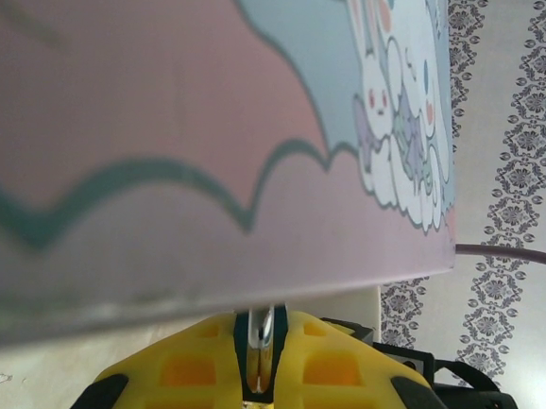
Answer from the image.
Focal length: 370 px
Question: Say the depth of the shiny metal strip located at (261, 353). I need it in cm. Number only.
Answer: 7.8

Question: What's the range from the camera to pixel (493, 201), in cm? Number only.
Answer: 60.2

Question: Need depth of pixel (410, 378) from the camera. I need it in cm. Number only.
Answer: 6.5

Question: What depth would a depth sensor at the camera report for pixel (464, 89), in cm? Number only.
Answer: 61.3

